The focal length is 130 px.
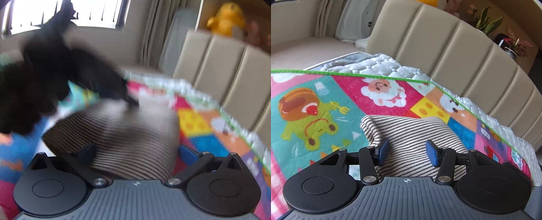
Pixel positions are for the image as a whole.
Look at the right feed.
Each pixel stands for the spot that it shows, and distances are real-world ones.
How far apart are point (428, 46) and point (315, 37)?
997 millimetres

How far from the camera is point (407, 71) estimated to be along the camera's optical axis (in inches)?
19.06

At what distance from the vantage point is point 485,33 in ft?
2.024

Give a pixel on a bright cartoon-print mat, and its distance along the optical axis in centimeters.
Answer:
(321, 101), 20.1 centimeters

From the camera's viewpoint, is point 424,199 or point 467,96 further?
point 467,96

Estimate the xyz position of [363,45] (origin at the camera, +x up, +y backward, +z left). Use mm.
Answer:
(518, -848, 332)

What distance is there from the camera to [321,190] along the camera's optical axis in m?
0.044

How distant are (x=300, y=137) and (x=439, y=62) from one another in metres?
0.552

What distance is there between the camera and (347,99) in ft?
0.781

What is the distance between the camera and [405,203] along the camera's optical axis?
0.045m

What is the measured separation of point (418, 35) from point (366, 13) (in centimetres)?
82.9

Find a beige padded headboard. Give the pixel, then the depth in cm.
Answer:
(457,50), 47.4 cm

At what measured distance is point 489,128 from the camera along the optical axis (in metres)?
0.404

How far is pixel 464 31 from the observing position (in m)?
0.426

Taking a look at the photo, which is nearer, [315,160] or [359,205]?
[359,205]

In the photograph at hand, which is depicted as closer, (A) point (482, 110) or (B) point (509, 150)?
(B) point (509, 150)

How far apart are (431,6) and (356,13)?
0.796 meters

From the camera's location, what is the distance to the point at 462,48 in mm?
463

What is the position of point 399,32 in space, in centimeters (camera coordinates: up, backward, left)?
(35.9, -49.2, 3.5)
